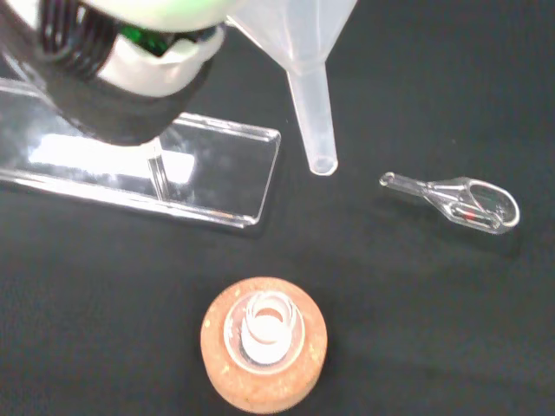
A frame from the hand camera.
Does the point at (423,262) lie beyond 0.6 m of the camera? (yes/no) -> No
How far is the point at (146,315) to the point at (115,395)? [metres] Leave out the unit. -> 0.055
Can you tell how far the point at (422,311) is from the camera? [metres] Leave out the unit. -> 0.378
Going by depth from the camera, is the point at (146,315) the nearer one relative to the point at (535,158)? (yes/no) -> Yes
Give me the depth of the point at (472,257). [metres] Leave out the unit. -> 0.405
